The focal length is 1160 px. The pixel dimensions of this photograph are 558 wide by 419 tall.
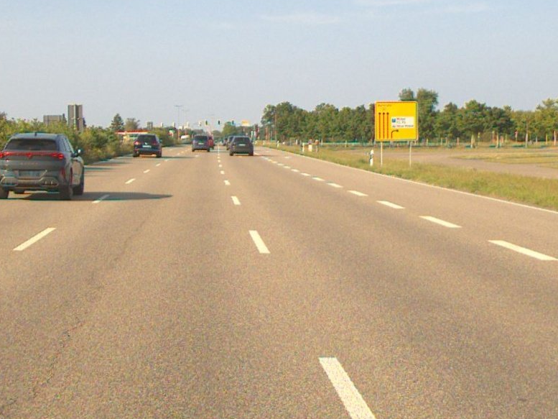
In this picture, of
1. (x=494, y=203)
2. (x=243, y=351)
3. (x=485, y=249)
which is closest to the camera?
(x=243, y=351)

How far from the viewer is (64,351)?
8.52 metres

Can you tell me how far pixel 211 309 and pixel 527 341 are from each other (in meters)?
3.01

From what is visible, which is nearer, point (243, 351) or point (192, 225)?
point (243, 351)

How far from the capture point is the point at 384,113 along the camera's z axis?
68400 mm

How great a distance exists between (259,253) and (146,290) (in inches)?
170

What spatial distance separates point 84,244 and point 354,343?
8.65m

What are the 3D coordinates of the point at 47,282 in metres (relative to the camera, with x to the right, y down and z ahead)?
(-2.51, 0.75, 12.59)

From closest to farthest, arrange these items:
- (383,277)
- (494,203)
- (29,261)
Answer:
(383,277) → (29,261) → (494,203)

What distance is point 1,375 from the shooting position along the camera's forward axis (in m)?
7.60

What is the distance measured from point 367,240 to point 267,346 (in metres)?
9.71

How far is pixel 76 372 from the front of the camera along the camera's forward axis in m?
7.81

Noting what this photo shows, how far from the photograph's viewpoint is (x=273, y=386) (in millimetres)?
7412

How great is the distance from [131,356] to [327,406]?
1926 millimetres

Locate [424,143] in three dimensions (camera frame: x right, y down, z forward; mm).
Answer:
(8554, -3728, 68360)

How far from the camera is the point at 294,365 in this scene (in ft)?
26.5

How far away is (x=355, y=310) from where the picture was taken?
1070 centimetres

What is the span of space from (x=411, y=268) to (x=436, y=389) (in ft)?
23.1

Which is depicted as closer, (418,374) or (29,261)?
(418,374)

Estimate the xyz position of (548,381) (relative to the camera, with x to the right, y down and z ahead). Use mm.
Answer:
(1771, 1074, 7685)

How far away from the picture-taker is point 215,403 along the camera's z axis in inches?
270

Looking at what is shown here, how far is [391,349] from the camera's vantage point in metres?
8.73
